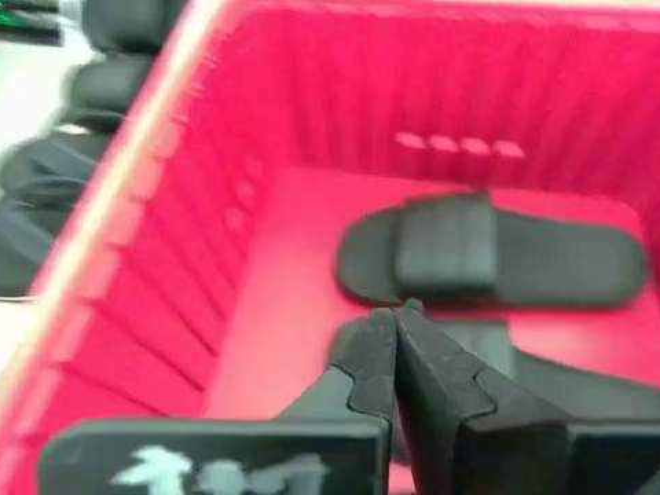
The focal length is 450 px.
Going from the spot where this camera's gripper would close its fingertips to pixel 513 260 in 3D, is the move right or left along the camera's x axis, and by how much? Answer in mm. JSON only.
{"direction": "right", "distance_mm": 156}

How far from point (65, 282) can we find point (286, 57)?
0.26 meters

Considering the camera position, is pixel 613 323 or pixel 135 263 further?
pixel 613 323

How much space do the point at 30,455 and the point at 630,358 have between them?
0.42 m

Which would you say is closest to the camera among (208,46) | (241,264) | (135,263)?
(135,263)

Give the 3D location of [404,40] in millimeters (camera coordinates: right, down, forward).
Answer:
(61, -167, 359)

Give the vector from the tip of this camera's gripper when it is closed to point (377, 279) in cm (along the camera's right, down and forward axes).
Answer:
(2.8, 0.9, 29.2)

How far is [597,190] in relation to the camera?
0.45 meters

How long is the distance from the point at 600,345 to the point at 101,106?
576mm

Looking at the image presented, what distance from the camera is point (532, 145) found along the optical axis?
1.377ft

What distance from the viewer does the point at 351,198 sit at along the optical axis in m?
0.48

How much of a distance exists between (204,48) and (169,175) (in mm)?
109

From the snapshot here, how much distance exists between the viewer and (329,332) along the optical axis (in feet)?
1.31

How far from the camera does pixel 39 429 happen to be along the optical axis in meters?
0.19

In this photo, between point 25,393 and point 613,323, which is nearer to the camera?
point 25,393

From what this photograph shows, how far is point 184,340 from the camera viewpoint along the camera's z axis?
31.9cm

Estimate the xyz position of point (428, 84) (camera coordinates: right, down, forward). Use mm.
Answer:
(86, -142, 388)

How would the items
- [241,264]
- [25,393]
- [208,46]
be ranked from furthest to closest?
[241,264] > [208,46] > [25,393]

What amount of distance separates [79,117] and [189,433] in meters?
0.61

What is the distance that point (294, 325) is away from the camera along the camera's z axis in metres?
0.41

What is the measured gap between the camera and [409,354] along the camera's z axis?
0.08 meters

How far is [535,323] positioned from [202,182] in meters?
0.30

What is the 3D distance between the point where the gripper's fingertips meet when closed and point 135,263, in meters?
0.18

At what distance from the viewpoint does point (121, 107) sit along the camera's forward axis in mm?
515

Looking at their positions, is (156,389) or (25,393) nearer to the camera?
(25,393)

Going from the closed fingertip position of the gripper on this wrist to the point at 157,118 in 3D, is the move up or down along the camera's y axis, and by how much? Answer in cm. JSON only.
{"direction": "up", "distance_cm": 9.9}

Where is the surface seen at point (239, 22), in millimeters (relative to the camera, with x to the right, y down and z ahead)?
(-70, -174, 349)
